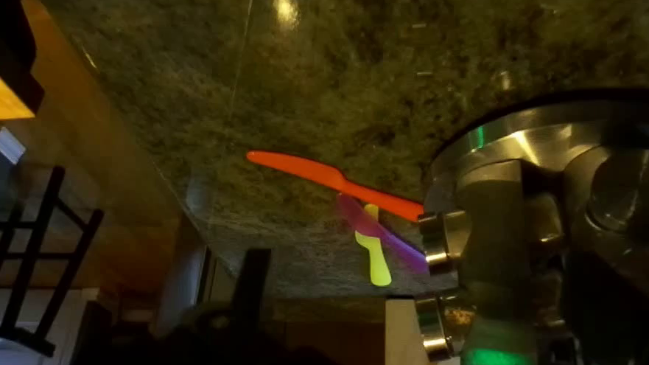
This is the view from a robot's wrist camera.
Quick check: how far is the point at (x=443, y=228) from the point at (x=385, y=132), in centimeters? about 7.9 cm
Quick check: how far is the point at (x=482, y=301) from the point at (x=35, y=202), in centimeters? about 240.9 cm
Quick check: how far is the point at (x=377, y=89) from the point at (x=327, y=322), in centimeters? about 47.5 cm
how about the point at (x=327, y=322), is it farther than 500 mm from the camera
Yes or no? yes
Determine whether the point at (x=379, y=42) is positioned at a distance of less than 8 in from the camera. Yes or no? no
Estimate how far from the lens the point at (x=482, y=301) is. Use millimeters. about 316 mm
